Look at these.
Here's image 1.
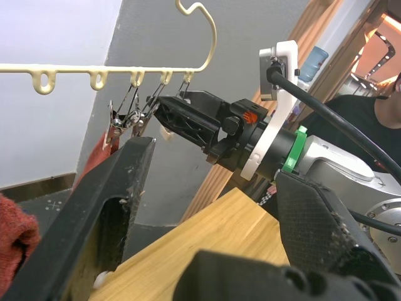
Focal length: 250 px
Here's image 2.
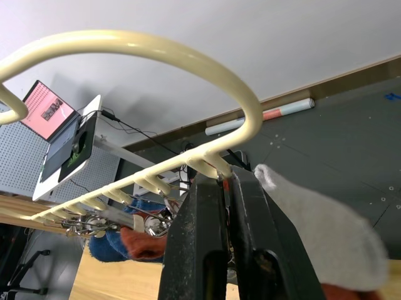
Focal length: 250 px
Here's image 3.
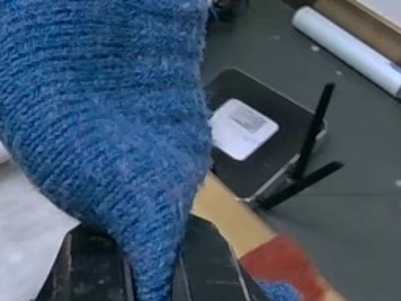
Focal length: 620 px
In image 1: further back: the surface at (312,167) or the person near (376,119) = person near (376,119)
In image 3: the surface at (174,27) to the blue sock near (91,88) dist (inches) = 0.9
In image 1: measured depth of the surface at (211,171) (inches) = 22.4
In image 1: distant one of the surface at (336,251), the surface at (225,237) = surface at (225,237)
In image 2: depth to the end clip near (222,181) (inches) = 3.3
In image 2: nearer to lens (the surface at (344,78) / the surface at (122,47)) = surface at (122,47)
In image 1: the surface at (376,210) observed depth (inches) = 7.4
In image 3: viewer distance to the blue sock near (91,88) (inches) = 3.6
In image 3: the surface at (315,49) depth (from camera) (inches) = 49.4
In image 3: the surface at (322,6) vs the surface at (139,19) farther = surface at (322,6)
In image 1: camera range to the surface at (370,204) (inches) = 7.4
